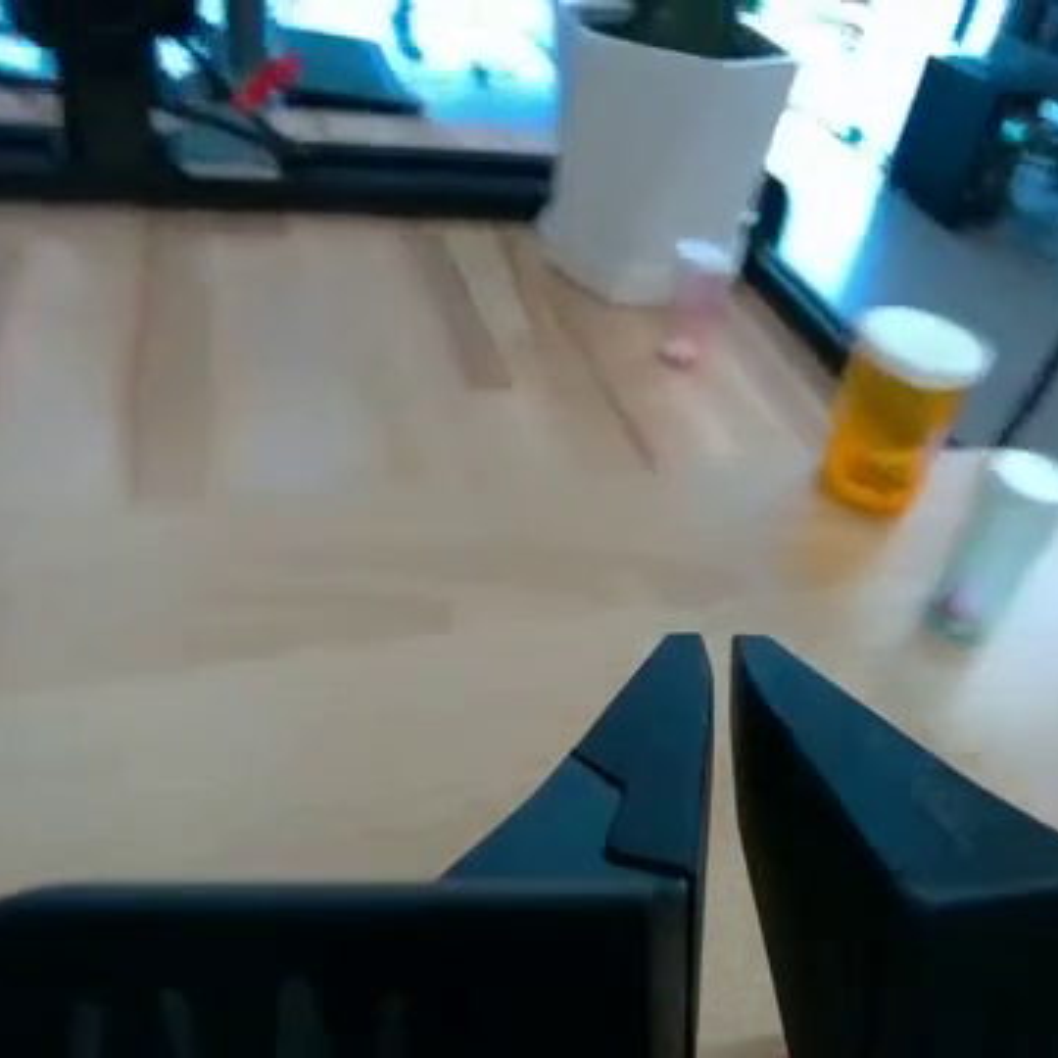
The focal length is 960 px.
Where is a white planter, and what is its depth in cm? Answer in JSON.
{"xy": [668, 116], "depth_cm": 49.1}
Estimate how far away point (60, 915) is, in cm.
3.5
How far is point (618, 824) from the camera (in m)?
0.065
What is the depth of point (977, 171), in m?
3.355
